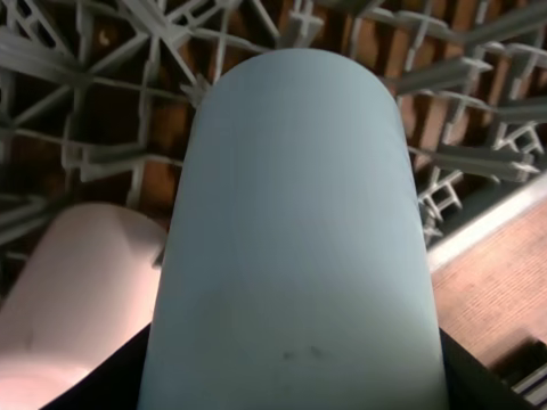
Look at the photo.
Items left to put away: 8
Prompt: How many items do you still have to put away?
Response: There are 8 items left to put away.

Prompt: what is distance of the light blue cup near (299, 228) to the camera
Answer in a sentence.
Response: It's 7.0 centimeters away.

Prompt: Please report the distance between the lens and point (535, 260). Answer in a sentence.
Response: It's about 28.0 centimeters away.

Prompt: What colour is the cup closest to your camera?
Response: Light blue

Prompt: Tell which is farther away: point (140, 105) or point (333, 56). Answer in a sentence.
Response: I think point (140, 105).

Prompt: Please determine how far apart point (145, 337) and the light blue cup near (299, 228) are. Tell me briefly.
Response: ~4.0 centimeters

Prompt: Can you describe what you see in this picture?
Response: A light blue cup fills the middle of the view, with a pale pink cup at the lower left and a grey plastic dish rack behind them.

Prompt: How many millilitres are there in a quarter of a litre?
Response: There are 250 millilitres in a quarter of a litre.

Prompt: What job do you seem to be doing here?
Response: Handling cups at a dish rack

